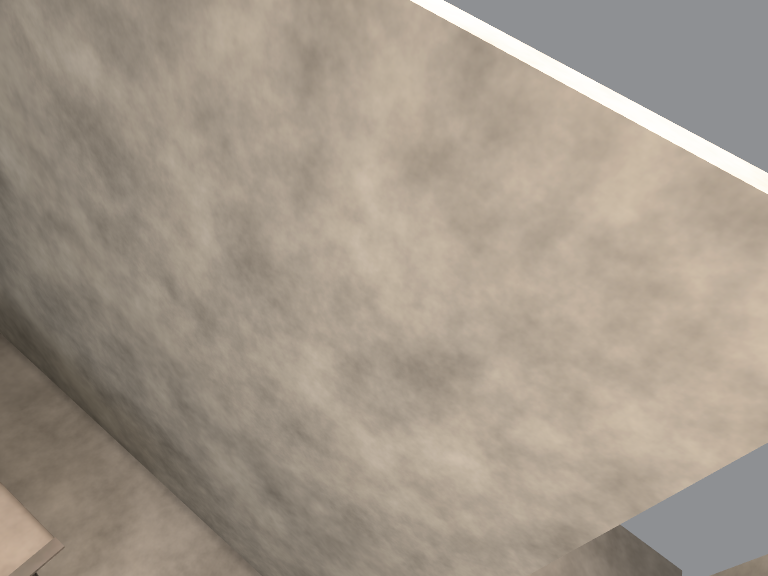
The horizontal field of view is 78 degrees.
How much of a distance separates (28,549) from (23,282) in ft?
3.68

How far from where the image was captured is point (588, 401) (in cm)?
80.6

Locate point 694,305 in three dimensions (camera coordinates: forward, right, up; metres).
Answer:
(0.645, 0.424, -0.024)

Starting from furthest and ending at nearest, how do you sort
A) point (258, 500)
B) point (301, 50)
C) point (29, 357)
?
1. point (29, 357)
2. point (258, 500)
3. point (301, 50)

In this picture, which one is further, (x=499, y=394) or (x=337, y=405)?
(x=337, y=405)

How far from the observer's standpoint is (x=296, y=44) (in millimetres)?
778

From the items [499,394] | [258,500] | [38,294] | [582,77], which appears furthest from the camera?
[38,294]

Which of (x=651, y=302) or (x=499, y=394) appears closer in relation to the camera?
(x=651, y=302)

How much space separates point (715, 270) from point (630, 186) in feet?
0.50

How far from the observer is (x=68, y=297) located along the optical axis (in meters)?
1.81

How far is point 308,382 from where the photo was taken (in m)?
1.22

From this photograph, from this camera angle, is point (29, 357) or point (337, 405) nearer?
point (337, 405)

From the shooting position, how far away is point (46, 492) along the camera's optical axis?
83.37 inches

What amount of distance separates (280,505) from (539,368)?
48.90 inches

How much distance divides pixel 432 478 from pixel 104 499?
1.81 m

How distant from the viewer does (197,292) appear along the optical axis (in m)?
1.30

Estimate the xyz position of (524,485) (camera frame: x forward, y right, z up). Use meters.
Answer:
(0.984, 0.292, -0.411)

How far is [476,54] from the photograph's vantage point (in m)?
0.64

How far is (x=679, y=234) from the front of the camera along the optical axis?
24.17 inches

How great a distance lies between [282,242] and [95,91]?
59.8 cm

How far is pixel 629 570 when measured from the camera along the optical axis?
2.76 m

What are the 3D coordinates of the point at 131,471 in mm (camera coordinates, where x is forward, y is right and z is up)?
(2286, -1222, -888)

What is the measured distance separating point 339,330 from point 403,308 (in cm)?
20.0
